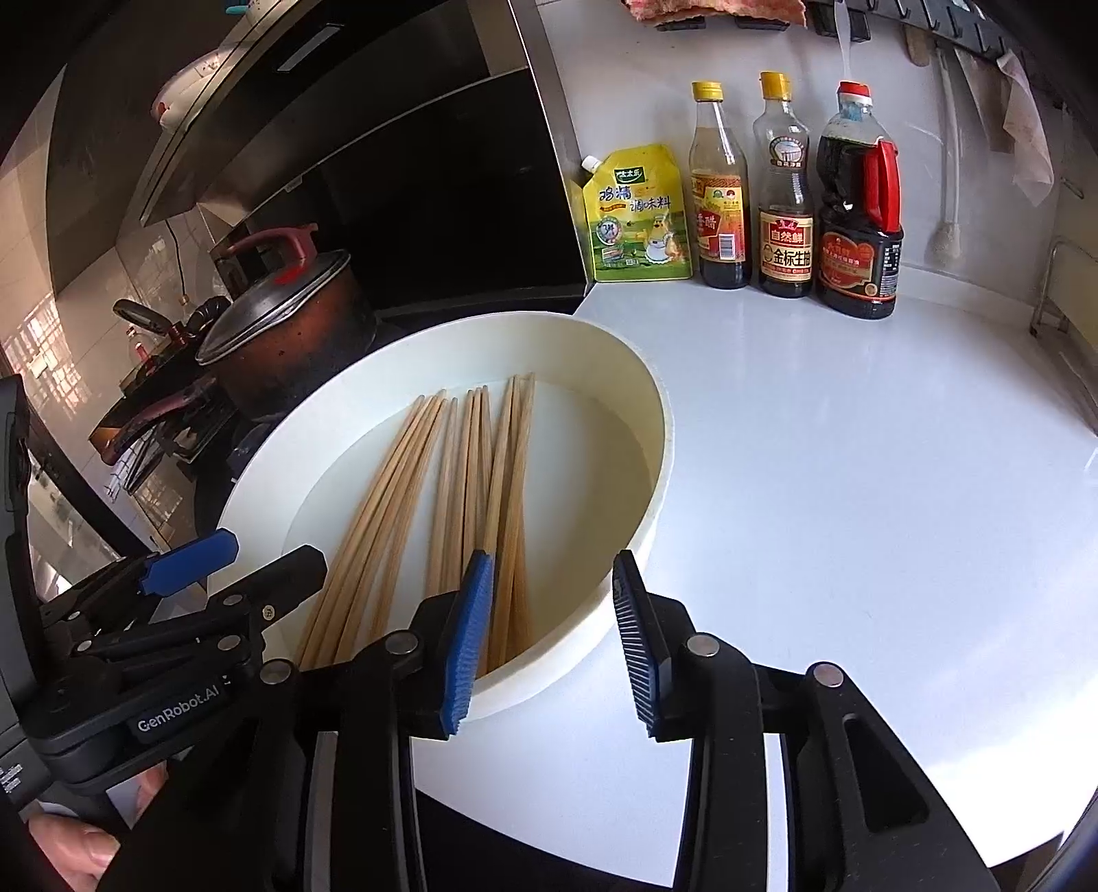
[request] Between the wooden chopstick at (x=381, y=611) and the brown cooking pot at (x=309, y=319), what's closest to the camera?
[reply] the wooden chopstick
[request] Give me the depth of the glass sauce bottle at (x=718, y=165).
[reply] 33.1 cm
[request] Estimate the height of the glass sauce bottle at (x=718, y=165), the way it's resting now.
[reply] 19.3 cm
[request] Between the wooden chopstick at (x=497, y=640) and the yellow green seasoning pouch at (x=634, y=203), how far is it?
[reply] 49.6 cm
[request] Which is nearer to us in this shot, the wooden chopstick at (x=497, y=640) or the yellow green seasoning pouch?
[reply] the wooden chopstick
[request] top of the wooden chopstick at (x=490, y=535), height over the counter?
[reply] 3.3 cm
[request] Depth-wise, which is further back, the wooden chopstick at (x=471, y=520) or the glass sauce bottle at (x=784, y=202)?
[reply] the glass sauce bottle
